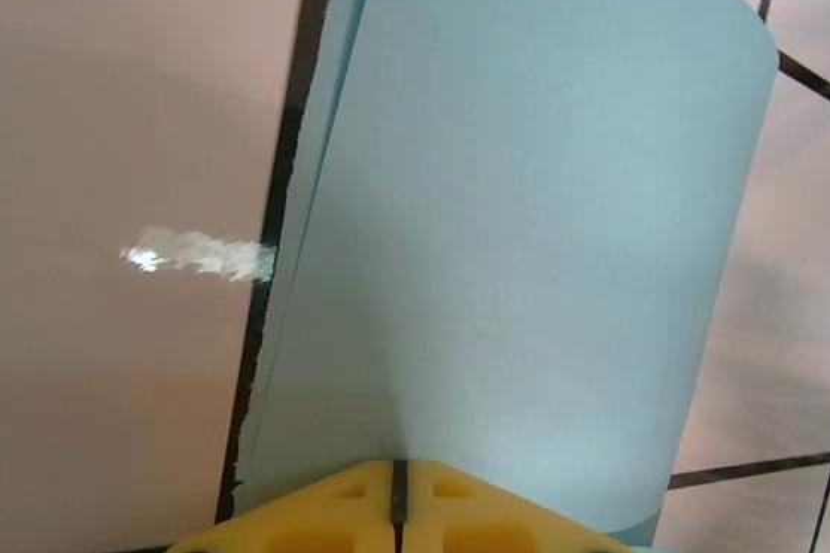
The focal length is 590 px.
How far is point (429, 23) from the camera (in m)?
0.084
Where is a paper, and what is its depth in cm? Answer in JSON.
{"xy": [558, 84], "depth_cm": 9.8}
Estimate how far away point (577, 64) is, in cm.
10.0
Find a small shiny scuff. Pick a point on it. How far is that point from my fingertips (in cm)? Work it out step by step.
Where the fingertips would meet: pixel (399, 488), depth: about 9.4 cm
Small shiny scuff: pixel (163, 248), depth: about 7.1 cm
Forward = object depth - fingertip depth = 7.1 - 9.4 = -2.3 cm
Right of the fingertips: about -2.9 cm
Down from the fingertips: about -3.7 cm
Straight-line distance = sqrt(forward^2 + right^2 + down^2) = sqrt((-2.3)^2 + (-2.9)^2 + (-3.7)^2) = 5.2 cm
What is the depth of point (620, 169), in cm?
11.0
